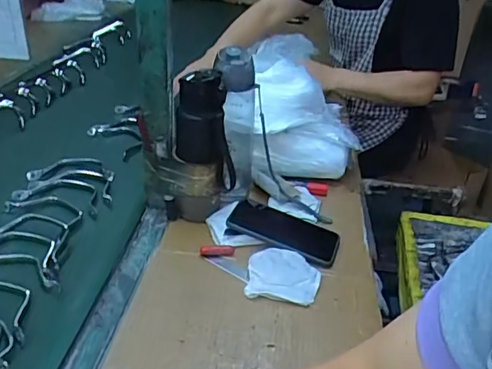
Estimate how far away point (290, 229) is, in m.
0.739
